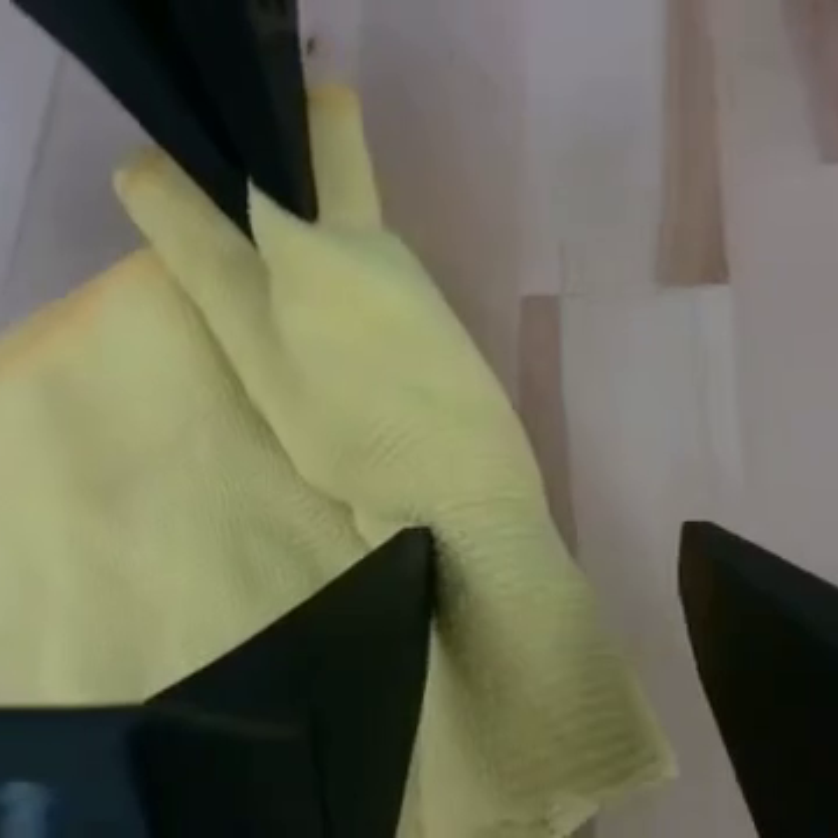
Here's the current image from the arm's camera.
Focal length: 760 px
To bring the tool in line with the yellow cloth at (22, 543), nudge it left.
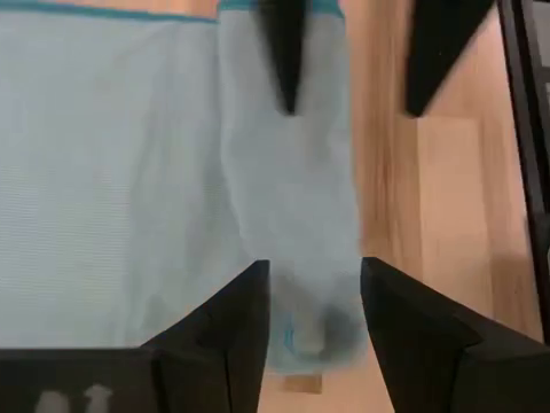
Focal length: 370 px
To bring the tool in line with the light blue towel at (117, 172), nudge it left.
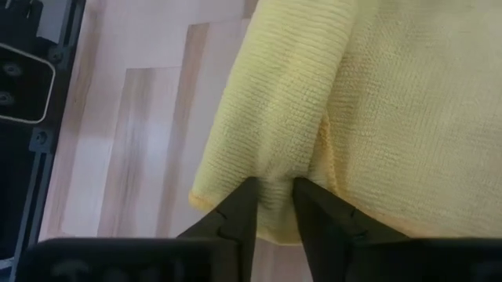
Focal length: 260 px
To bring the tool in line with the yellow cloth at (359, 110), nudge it right.
